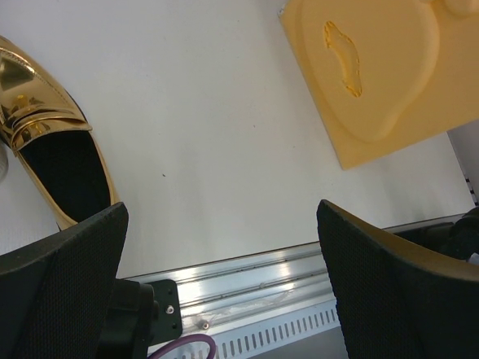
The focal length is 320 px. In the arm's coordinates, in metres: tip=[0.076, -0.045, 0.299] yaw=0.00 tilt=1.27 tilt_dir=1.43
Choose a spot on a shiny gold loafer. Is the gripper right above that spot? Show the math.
Shiny gold loafer: at (34, 115)
Where the gripper would land: (128, 255)
Offset right in the picture ≈ -0.122 m
Offset up in the picture ≈ 0.136 m
Picture right, in the arm's axes = (cos(yaw), sin(yaw)) = (cos(0.00), sin(0.00)) = (1.000, 0.000)
Picture up, in the arm's axes = (-sin(yaw), cos(yaw)) = (0.000, 1.000)
Move = offset right * picture right + offset up * picture up = -0.122 * (1.000, 0.000) + 0.136 * (0.000, 1.000) = (-0.122, 0.136) m
Goal = tip + move = (0.076, -0.045) + (-0.122, 0.136) = (-0.046, 0.091) m
Length of the move = sqrt((-0.122)^2 + 0.136^2) = 0.183 m
Lined up (within 0.02 m)? 0.183 >= 0.02, so no
